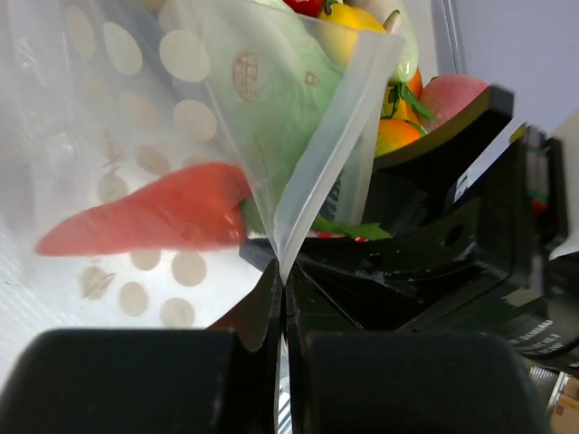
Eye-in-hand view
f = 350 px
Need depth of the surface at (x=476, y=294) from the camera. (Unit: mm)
approximately 99 millimeters
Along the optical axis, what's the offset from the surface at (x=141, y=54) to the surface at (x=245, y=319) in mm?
approximately -136 millimeters
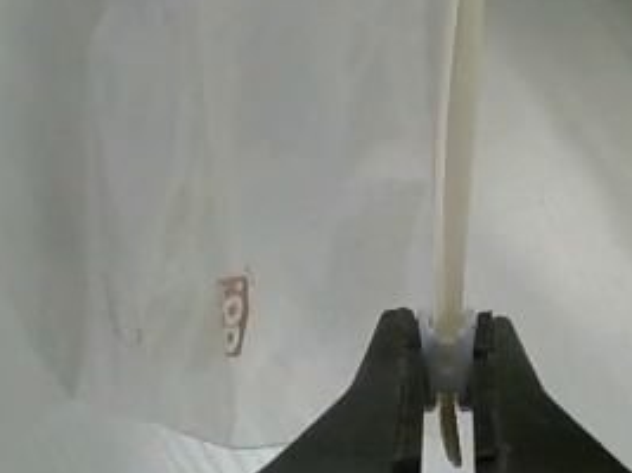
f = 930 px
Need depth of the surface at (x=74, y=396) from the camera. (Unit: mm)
approximately 286 millimeters
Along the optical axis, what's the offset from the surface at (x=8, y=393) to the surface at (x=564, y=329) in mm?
approximately 53 millimeters
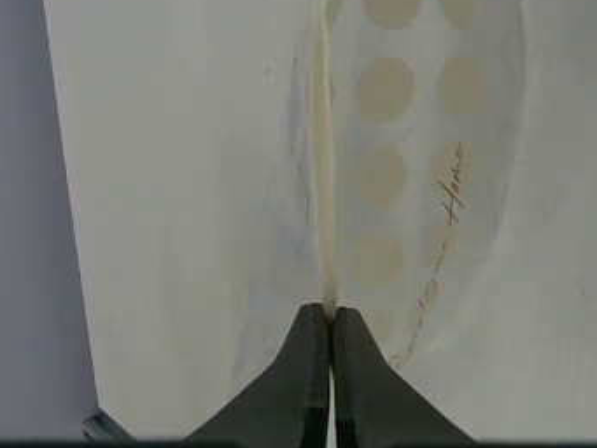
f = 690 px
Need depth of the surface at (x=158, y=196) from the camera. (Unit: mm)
approximately 510 millimeters
